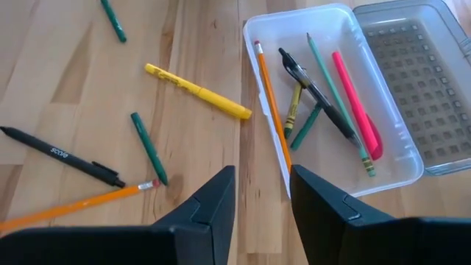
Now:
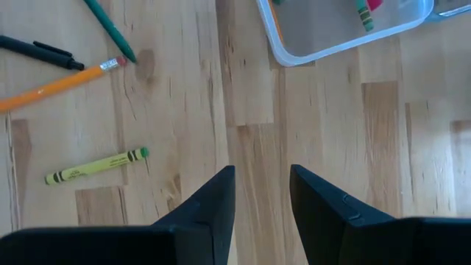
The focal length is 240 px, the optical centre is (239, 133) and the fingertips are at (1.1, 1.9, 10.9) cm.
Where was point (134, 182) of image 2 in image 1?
out of view
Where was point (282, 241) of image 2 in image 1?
out of view
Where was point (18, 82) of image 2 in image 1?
[70, 192]
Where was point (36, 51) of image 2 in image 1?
[92, 169]
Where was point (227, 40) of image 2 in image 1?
[246, 172]
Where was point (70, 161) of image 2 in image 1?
out of view
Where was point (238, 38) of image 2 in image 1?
[255, 173]
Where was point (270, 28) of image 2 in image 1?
[283, 169]
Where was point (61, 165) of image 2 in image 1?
out of view
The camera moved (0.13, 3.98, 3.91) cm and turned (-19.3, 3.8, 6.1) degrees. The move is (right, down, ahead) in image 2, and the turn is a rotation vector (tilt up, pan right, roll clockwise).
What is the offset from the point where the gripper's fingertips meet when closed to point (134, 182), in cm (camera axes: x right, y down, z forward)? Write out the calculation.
Same point in image 1: out of view, so can't triangulate
Estimated depth ≈ 20.4 cm
Right of the camera = (x - centre x) * depth / focal length = (134 - 239) * 20.4 / 240 = -8.9 cm
Down from the camera = (y - centre y) * depth / focal length = (182 - 133) * 20.4 / 240 = 4.2 cm
From the fingertips = (right, down, depth) - fingertips = (-8.9, 4.2, 20.4) - (1.1, 1.9, 10.9) = (-10.0, 2.3, 9.5) cm
Between the fingers? no
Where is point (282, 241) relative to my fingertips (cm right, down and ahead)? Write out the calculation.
Same point in image 1: out of view, so can't triangulate
Estimated depth ≈ 21.7 cm
Right of the camera = (x - centre x) * depth / focal length = (282 - 239) * 21.7 / 240 = 3.9 cm
Down from the camera = (y - centre y) * depth / focal length = (241 - 133) * 21.7 / 240 = 9.8 cm
From the fingertips = (right, down, depth) - fingertips = (3.9, 9.8, 21.7) - (1.1, 1.9, 10.9) = (2.8, 7.9, 10.8) cm
Between the fingers? no
